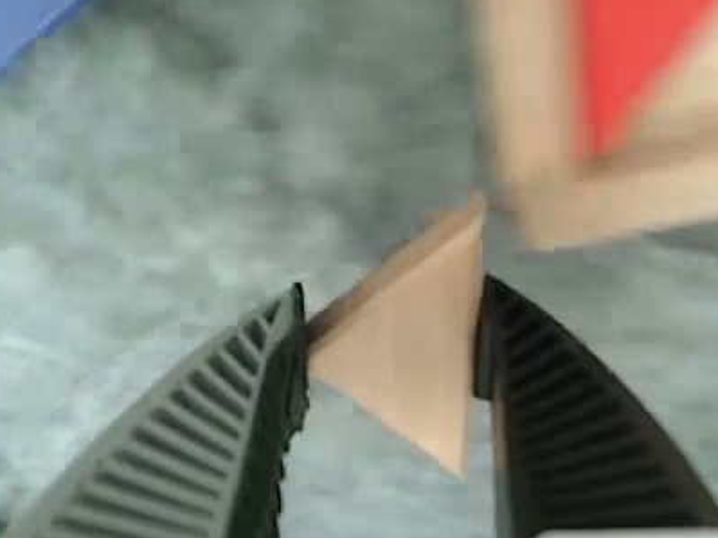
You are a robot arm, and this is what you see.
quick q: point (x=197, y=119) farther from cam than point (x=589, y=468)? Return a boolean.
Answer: true
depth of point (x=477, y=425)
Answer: 146 millimeters
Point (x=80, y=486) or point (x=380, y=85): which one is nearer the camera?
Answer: point (x=80, y=486)
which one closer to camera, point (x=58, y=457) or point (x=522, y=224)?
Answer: point (x=522, y=224)
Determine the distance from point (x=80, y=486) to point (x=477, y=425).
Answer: 77 millimeters
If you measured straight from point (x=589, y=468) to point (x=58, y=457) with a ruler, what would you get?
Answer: 101 millimeters
